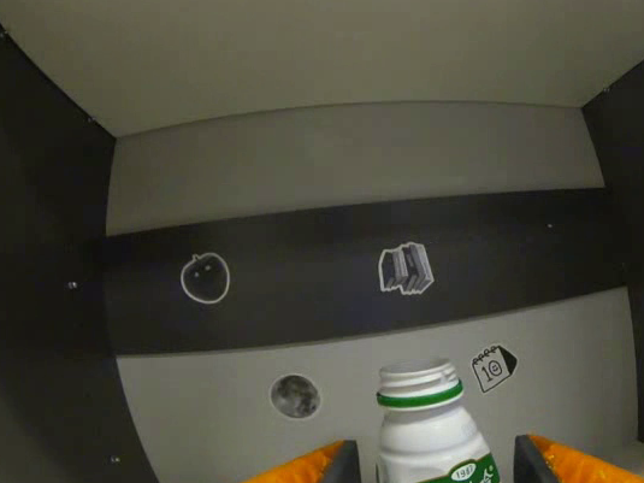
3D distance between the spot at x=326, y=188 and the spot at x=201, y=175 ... 4.6 in
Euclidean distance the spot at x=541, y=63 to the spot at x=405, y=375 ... 12.1 in
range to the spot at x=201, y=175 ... 13.3 in
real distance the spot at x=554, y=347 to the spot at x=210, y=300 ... 12.0 in
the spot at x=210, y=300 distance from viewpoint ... 12.4 in
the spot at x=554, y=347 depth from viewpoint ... 11.3 in
